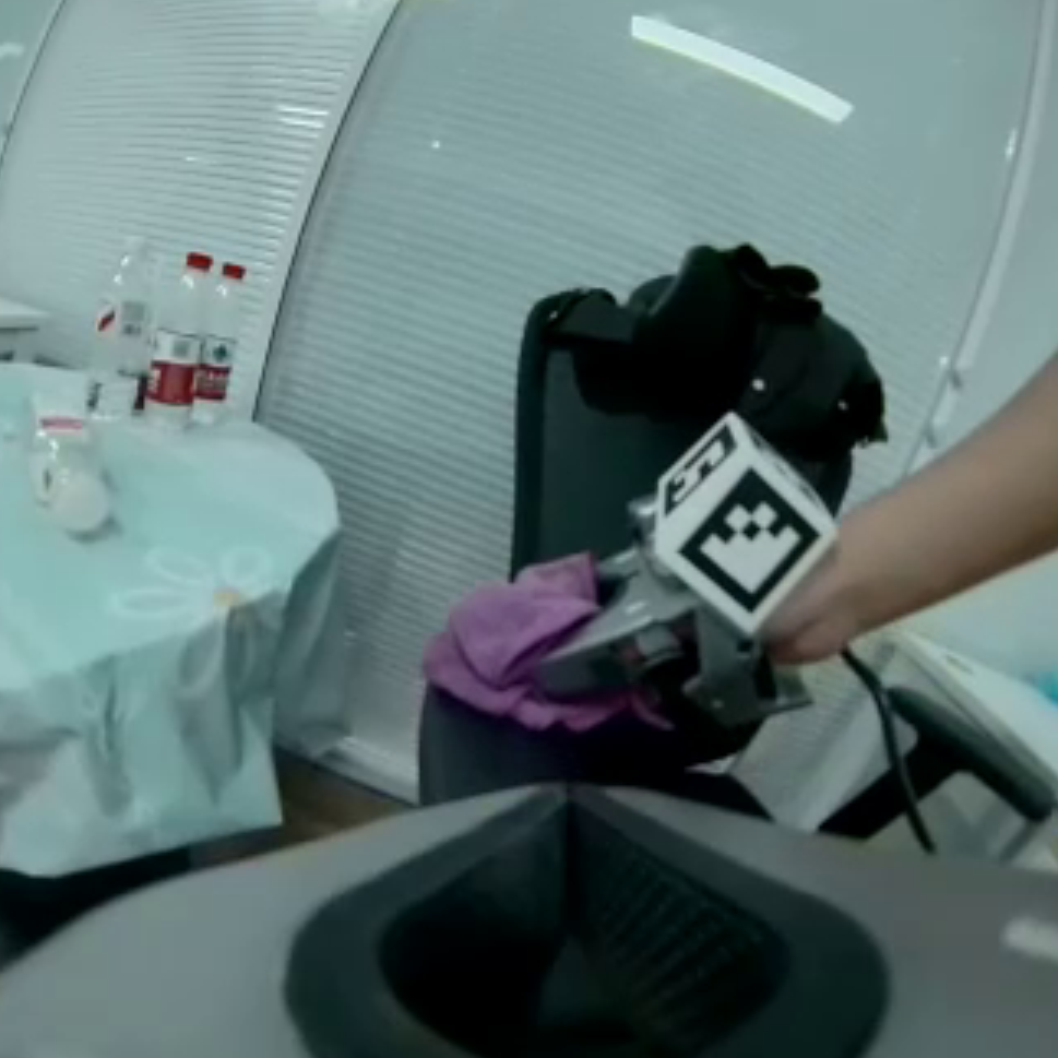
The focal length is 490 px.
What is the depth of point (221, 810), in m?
0.28
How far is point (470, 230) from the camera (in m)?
0.71
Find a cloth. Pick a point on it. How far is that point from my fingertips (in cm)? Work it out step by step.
Where the fingertips would meet: at (578, 771), depth ≈ 11.0 cm
Cloth: at (502, 633), depth ≈ 28.1 cm
Ahead = object depth - fingertip depth = 28.1 - 11.0 = 17.1 cm
Right of the fingertips ≈ -3.2 cm
Down from the fingertips ≈ -0.2 cm
Total distance = √(ahead² + right² + down²) = √(17.1² + (-3.2)² + (-0.2)²) = 17.4 cm
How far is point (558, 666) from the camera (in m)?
0.26
